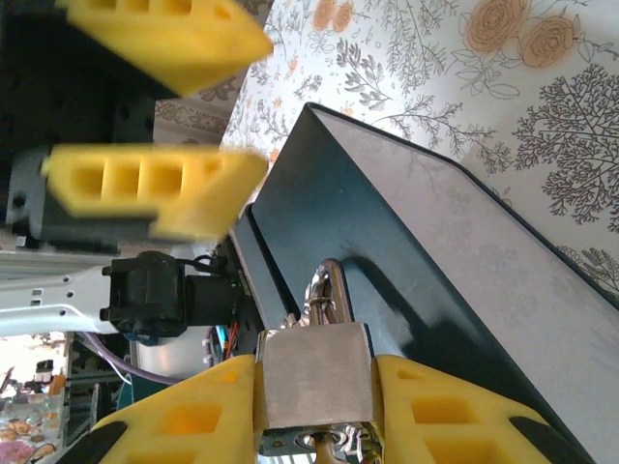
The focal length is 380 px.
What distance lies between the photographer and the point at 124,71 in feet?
0.488

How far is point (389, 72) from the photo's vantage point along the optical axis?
11.93 inches

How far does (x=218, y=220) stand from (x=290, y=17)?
0.418 metres

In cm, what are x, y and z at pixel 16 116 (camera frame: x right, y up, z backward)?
(-9.7, 3.8, -12.3)

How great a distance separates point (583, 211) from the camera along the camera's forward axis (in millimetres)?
181

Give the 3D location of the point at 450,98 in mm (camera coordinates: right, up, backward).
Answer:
(92, 90, -252)

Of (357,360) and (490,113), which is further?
(490,113)

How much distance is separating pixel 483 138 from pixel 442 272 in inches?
6.16

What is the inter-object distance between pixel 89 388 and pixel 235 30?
3.800m

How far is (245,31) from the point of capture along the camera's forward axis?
120 mm

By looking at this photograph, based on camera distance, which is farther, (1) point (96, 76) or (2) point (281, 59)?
(2) point (281, 59)

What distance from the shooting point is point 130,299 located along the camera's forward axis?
1.265 ft

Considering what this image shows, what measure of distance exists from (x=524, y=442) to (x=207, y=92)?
0.660 metres

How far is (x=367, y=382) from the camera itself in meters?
0.082

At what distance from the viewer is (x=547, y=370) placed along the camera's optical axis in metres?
0.089

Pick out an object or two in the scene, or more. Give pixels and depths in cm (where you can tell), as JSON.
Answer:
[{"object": "metal clasp", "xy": [313, 309]}, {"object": "padlock", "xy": [313, 387], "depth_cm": 8.2}]

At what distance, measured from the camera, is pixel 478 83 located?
9.25 inches

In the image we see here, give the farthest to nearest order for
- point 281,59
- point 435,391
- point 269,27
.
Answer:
point 269,27, point 281,59, point 435,391
